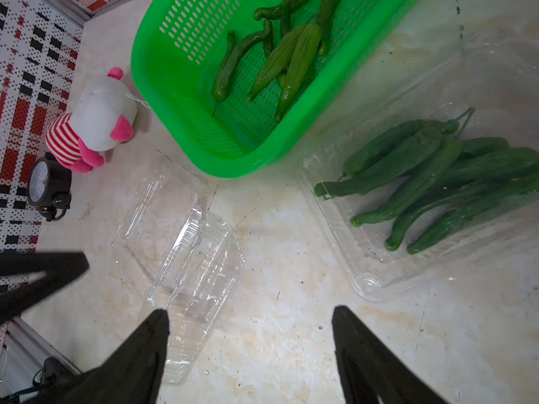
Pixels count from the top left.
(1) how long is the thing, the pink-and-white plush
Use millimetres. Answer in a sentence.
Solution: The maximum extent of the pink-and-white plush is roughly 187 millimeters.
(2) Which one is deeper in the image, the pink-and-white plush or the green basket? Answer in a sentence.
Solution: Between the green basket and the pink-and-white plush, the one lying at greater depth is the pink-and-white plush.
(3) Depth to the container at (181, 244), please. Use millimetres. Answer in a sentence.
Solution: From the lens, the container at (181, 244) is about 341 millimeters away.
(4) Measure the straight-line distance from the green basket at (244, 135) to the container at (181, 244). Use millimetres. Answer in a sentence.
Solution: The distance of the green basket at (244, 135) from the container at (181, 244) is about 176 millimeters.
